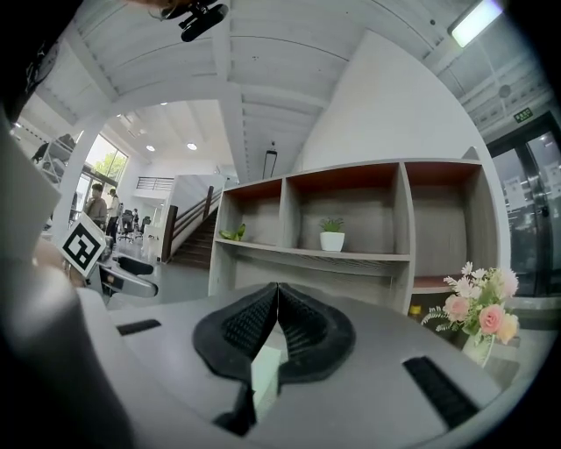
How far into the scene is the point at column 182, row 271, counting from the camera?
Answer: approx. 7.0 ft
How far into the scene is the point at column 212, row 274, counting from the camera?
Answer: approx. 1.6 ft
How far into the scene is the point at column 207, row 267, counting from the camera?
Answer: approx. 8.5 ft
